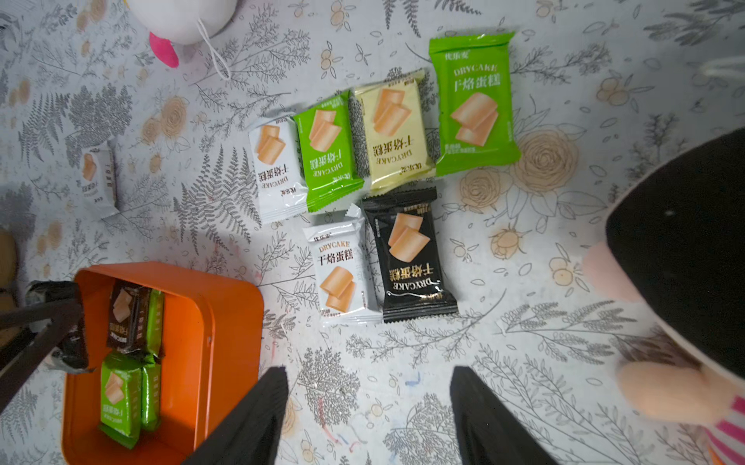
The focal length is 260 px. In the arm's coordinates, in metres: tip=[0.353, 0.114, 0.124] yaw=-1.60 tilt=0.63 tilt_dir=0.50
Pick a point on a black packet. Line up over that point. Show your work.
Black packet: pixel (417, 296)
Spot straight below the gripper: (417, 318)
Error right in the picture ≈ 0.001 m
Error up in the picture ≈ 0.015 m
Picture right, in the arm's axes = (cos(yaw), sin(yaw)) = (cos(-1.60), sin(-1.60)) = (-0.029, -1.000)
Picture up, in the arm's axes = (-sin(yaw), cos(yaw)) = (1.000, -0.029)
Move = error right × picture right + error up × picture up = 0.001 × (-0.029, -1.000) + 0.015 × (1.000, -0.029) = (0.015, -0.001) m
Goal = tip + move = (0.353, 0.114) + (0.015, -0.001) = (0.368, 0.113) m
Length of the move = √(0.015² + (-0.001)²) = 0.015 m
Lined up to begin with (within 0.02 m)? 0.015 < 0.02, so yes
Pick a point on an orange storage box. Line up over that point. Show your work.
Orange storage box: pixel (213, 310)
Spot straight below the gripper: (417, 318)
Error right in the picture ≈ -0.148 m
Error up in the picture ≈ 0.001 m
Picture right, in the arm's axes = (cos(yaw), sin(yaw)) = (cos(-1.60), sin(-1.60)) = (-0.029, -1.000)
Picture up, in the arm's axes = (-sin(yaw), cos(yaw)) = (1.000, -0.029)
Move = error right × picture right + error up × picture up = -0.148 × (-0.029, -1.000) + 0.001 × (1.000, -0.029) = (0.005, 0.148) m
Goal = tip + move = (0.353, 0.114) + (0.005, 0.148) = (0.358, 0.262) m
Length of the move = √(0.005² + 0.148²) = 0.148 m
Lined up to begin with (within 0.02 m)? 0.148 ≥ 0.02, so no
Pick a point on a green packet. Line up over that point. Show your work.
Green packet: pixel (472, 59)
Spot straight below the gripper: (417, 318)
Error right in the picture ≈ 0.038 m
Error up in the picture ≈ 0.161 m
Picture right, in the arm's axes = (cos(yaw), sin(yaw)) = (cos(-1.60), sin(-1.60)) = (-0.029, -1.000)
Picture up, in the arm's axes = (-sin(yaw), cos(yaw)) = (1.000, -0.029)
Move = error right × picture right + error up × picture up = 0.038 × (-0.029, -1.000) + 0.161 × (1.000, -0.029) = (0.160, -0.043) m
Goal = tip + move = (0.353, 0.114) + (0.160, -0.043) = (0.513, 0.071) m
Length of the move = √(0.160² + (-0.043)²) = 0.166 m
Lined up to begin with (within 0.02 m)? 0.166 ≥ 0.02, so no
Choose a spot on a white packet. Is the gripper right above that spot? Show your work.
White packet: pixel (345, 289)
Spot straight below the gripper: (417, 318)
Error right in the picture ≈ -0.055 m
Error up in the picture ≈ 0.016 m
Picture right, in the arm's axes = (cos(yaw), sin(yaw)) = (cos(-1.60), sin(-1.60)) = (-0.029, -1.000)
Picture up, in the arm's axes = (-sin(yaw), cos(yaw)) = (1.000, -0.029)
Move = error right × picture right + error up × picture up = -0.055 × (-0.029, -1.000) + 0.016 × (1.000, -0.029) = (0.018, 0.055) m
Goal = tip + move = (0.353, 0.114) + (0.018, 0.055) = (0.371, 0.169) m
Length of the move = √(0.018² + 0.055²) = 0.058 m
Lined up (within 0.02 m)? 0.058 ≥ 0.02, so no
